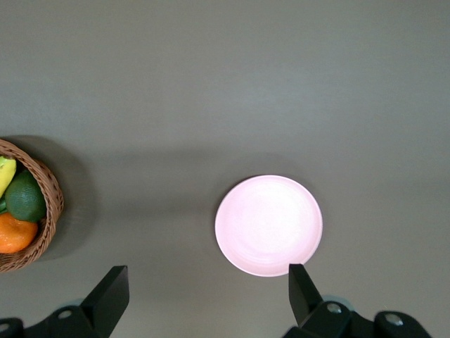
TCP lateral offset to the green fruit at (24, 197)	Left 324 millimeters.
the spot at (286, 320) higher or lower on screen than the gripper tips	Lower.
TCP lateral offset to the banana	Left 336 millimeters.
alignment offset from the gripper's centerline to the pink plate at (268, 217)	Right 93 millimeters / down 71 millimeters.
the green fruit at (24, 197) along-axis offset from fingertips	288 millimeters.
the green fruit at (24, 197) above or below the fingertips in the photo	Above.
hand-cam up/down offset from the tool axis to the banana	Up 35 millimeters.
